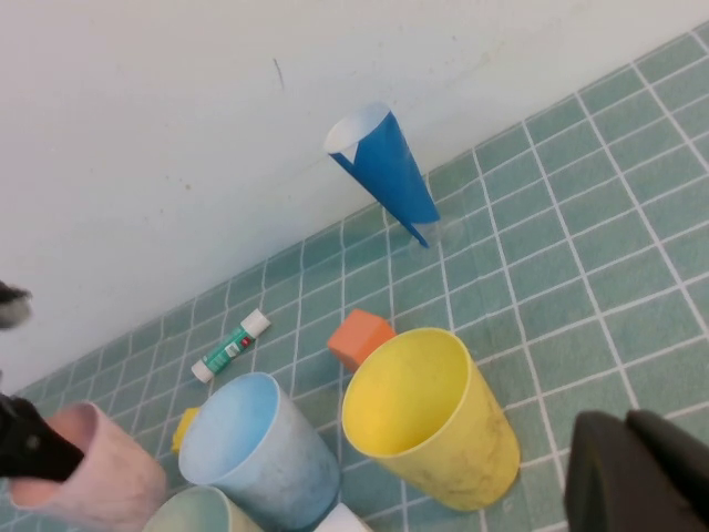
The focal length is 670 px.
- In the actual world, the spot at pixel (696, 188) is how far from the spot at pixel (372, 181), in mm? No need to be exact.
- About 190 mm.
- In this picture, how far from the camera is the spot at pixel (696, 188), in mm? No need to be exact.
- About 384 mm.
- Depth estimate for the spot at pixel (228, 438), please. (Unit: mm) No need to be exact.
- About 397 mm.
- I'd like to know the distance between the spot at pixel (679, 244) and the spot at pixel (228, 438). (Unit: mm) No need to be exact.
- About 277 mm.
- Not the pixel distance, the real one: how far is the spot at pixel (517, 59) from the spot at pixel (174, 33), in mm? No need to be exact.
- About 246 mm.
